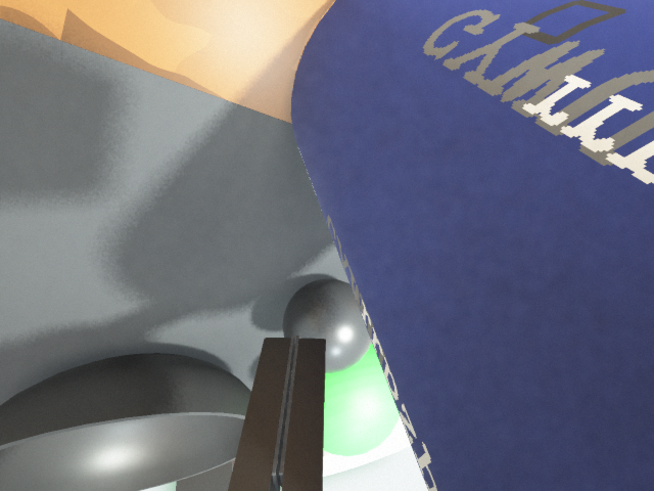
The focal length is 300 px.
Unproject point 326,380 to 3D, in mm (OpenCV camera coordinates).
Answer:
(0, 68, 153)

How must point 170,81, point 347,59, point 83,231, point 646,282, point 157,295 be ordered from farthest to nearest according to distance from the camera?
point 157,295, point 83,231, point 170,81, point 347,59, point 646,282

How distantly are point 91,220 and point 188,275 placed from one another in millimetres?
40

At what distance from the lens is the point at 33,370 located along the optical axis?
0.479ft

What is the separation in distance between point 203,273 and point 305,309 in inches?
1.79

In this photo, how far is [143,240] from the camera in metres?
0.108

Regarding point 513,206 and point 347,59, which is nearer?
point 513,206

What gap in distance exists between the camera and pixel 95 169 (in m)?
0.086

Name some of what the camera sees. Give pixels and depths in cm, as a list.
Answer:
- ball (358,408): 14.7 cm
- cube (208,480): 31.9 cm
- bowl (127,442): 19.6 cm
- can (496,227): 2.6 cm

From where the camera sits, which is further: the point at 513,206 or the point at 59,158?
the point at 59,158

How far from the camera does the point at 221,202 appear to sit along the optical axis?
10.5 cm

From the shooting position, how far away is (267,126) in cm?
9.0

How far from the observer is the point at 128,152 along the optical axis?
3.36 inches

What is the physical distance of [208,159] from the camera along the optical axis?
93 mm

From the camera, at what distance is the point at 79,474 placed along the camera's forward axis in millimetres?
178

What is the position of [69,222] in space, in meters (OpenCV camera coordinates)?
(-0.082, -0.007, 0.096)

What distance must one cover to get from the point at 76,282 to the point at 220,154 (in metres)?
0.078

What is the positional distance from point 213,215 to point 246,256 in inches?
1.00
